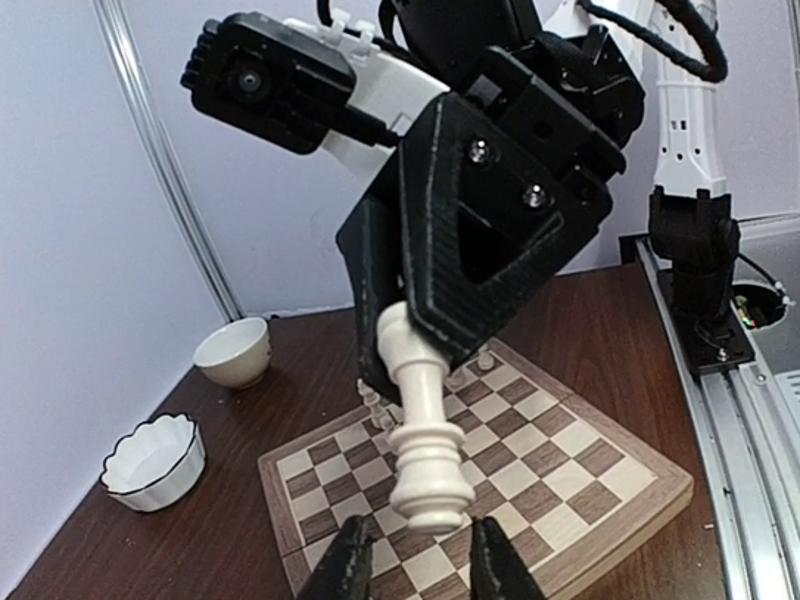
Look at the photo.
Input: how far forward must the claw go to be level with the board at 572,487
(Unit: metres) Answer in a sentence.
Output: Moving straight along its axis, the tool tip reaches the level of the board at 572,487 after 0.179 metres.
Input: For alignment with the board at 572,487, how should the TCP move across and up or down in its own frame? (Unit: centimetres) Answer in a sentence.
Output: The in-plane displacement from the gripper axis to the board at 572,487 amounts to 11.1 centimetres to the right and 18.8 centimetres down.
